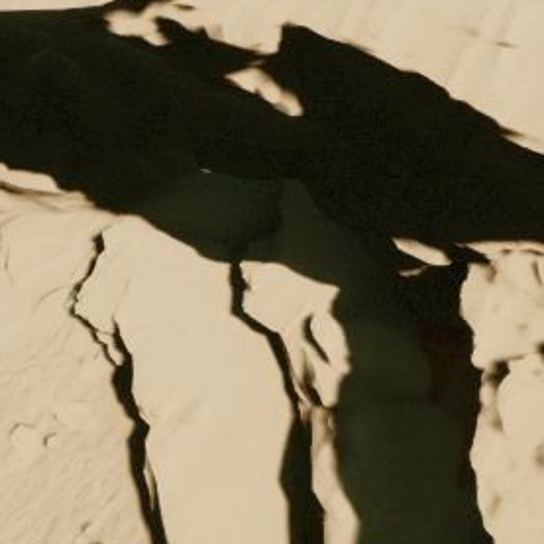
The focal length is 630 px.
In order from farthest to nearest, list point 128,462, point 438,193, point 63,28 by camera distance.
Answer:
1. point 128,462
2. point 438,193
3. point 63,28

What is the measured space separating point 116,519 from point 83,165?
10054 mm

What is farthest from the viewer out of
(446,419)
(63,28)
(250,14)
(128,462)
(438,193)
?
(128,462)

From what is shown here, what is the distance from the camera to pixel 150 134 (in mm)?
17494

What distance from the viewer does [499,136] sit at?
10.5 m

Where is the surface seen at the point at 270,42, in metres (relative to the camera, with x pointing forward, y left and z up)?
(10.73, 0.03, 4.15)

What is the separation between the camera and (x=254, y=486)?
15.3 metres

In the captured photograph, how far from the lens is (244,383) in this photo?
1691 centimetres

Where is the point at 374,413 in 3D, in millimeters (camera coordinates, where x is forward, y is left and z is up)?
(15419, -2240, -2965)

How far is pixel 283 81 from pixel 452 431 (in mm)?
8381

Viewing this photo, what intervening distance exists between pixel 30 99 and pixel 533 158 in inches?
525

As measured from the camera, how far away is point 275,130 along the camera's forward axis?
561 inches

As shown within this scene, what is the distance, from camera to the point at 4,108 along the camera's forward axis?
17.4m

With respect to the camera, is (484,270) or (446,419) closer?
(484,270)

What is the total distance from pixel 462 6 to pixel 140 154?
1113 centimetres

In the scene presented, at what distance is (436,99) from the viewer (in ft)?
35.3

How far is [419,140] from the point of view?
40.3 feet

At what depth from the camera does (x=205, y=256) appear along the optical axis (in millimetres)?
19694

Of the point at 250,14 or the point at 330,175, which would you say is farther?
the point at 330,175

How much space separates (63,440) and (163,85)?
935 cm

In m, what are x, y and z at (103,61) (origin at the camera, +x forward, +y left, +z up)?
(14.12, 4.05, 5.03)

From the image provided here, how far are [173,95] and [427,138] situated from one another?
6206 millimetres

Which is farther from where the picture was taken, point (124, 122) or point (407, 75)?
point (124, 122)
